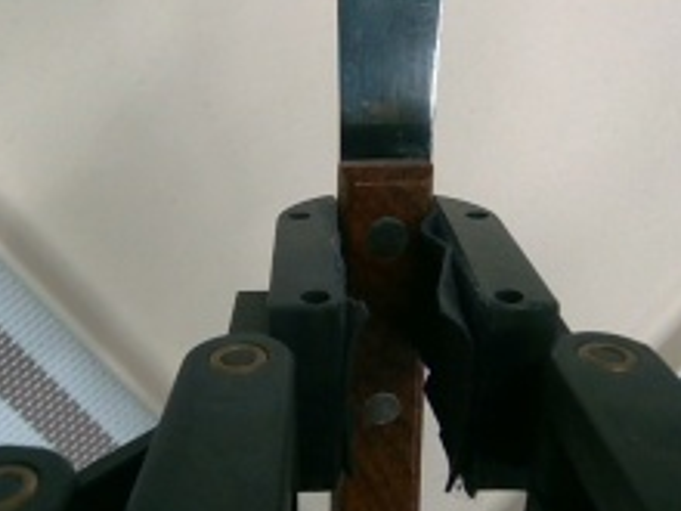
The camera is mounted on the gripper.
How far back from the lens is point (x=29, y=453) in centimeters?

6.4 cm

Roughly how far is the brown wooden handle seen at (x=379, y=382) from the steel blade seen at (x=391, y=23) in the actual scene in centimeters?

5.2 cm

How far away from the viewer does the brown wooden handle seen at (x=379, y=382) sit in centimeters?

10.3 cm

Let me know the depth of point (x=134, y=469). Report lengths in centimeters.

7.1 cm

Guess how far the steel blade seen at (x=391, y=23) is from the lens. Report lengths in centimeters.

9.4 cm

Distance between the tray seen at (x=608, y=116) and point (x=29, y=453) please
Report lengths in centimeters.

18.5 cm

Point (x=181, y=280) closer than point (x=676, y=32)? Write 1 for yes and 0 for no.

1

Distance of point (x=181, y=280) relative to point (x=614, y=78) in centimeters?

13.8 cm

